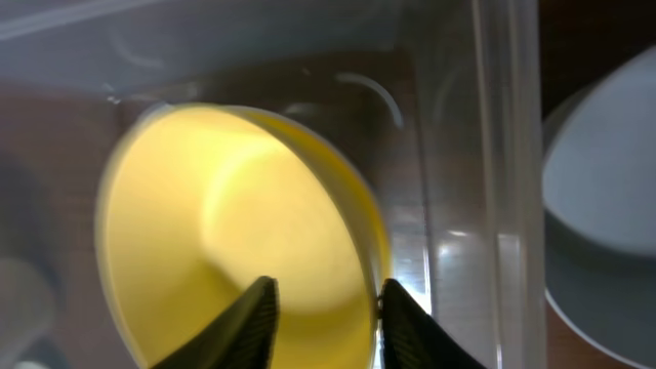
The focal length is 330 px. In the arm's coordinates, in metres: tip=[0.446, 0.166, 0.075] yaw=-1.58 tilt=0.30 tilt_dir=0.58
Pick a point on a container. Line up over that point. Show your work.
Container: at (404, 76)
Where the gripper would land: (351, 223)
Offset right in the picture: about 0.023 m
Offset up in the picture: about 0.072 m
Picture right, in the arm's axes = (cos(yaw), sin(yaw)) = (cos(-1.58), sin(-1.58)) = (-0.009, -1.000)
Picture up, in the arm's axes = (-sin(yaw), cos(yaw)) = (1.000, -0.009)
Move = offset right * picture right + offset up * picture up = 0.023 * (-0.009, -1.000) + 0.072 * (1.000, -0.009) = (0.072, -0.024) m
New position = tip + move = (0.446, 0.166) + (0.072, -0.024) = (0.518, 0.142) m
Length of the move = sqrt(0.072^2 + (-0.024)^2) = 0.076 m
Lined up to begin with (within 0.02 m)? 0.076 >= 0.02, so no
